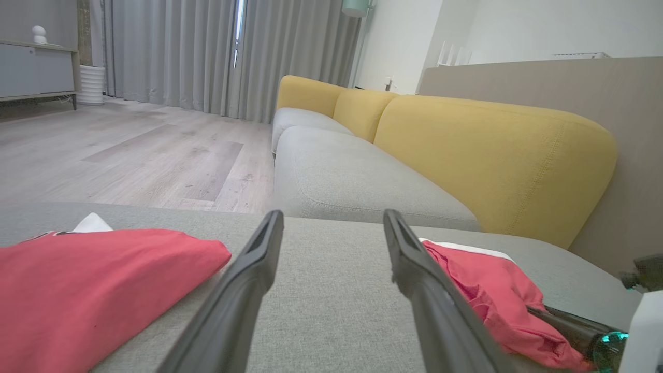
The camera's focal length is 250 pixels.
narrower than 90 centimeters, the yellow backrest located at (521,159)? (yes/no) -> Yes.
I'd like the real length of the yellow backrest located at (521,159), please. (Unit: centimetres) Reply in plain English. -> It comes to about 111.3 centimeters.
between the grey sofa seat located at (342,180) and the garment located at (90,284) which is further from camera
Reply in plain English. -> I'd go with the grey sofa seat.
